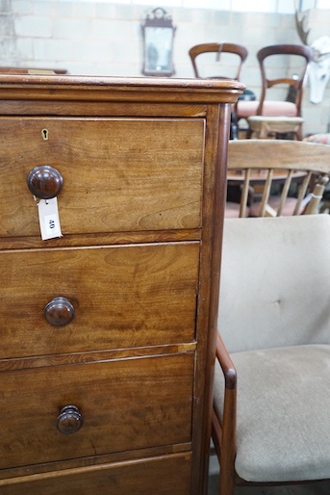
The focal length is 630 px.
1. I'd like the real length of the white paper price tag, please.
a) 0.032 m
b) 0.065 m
b)
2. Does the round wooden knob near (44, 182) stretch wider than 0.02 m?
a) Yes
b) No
a)
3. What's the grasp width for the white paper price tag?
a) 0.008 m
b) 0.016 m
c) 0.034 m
c)
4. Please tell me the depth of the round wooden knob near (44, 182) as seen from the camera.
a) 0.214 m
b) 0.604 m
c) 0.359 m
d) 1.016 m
d)
